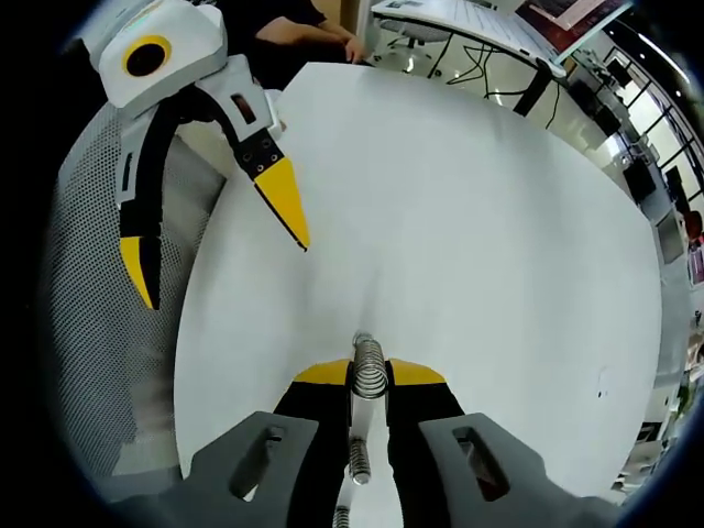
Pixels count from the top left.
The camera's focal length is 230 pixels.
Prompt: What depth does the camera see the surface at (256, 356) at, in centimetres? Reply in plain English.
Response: 17.4 cm from the camera.

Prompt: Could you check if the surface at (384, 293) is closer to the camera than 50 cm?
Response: yes

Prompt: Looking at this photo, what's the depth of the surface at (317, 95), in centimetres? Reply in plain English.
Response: Close to 27.0 cm.

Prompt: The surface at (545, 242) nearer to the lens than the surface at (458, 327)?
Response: no

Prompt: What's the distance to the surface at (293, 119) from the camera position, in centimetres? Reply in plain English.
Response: It's roughly 25.2 cm from the lens.

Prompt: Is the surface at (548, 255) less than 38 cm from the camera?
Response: yes

